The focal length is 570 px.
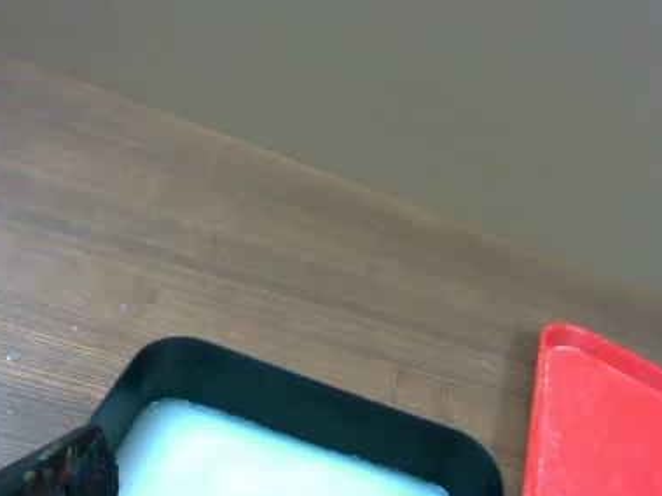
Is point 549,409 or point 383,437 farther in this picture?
point 549,409

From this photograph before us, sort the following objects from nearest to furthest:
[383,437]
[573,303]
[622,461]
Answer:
[383,437]
[622,461]
[573,303]

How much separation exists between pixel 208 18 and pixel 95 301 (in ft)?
1.025

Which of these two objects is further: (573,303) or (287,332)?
(573,303)

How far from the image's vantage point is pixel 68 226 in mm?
389

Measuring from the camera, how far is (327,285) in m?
0.427

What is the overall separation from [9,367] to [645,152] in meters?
0.565

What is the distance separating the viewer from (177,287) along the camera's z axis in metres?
0.373

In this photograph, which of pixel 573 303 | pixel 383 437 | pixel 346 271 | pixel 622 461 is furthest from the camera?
pixel 573 303

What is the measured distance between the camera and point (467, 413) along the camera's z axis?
0.360 metres

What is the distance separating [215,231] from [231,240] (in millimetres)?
14

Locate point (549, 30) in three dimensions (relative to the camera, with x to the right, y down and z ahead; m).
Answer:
(0.201, -0.201, 0.504)

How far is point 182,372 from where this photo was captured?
292 mm

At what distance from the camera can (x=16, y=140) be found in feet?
1.483

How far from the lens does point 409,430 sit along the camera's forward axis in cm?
28.8

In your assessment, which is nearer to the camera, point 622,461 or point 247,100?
point 622,461

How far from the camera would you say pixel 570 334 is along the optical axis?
1.538 ft

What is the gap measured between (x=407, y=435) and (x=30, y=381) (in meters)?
0.184

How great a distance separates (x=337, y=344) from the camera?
0.376 meters

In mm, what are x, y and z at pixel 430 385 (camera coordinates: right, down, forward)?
(67, 91, 372)

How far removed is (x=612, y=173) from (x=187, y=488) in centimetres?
50.6

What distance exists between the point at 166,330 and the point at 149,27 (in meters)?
0.336

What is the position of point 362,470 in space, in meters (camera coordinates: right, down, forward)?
(0.017, 0.117, 0.295)
